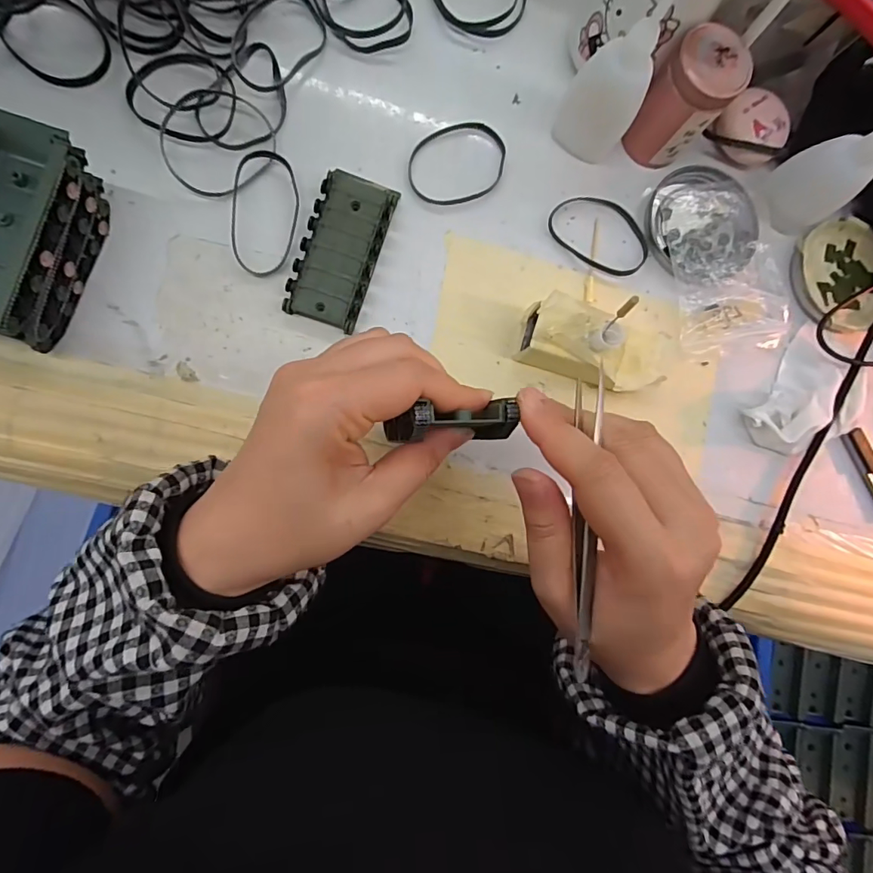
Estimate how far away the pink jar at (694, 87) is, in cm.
29.6
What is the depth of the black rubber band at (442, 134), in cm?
30.4
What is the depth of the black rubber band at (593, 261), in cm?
31.7
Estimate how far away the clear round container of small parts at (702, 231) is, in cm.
32.0
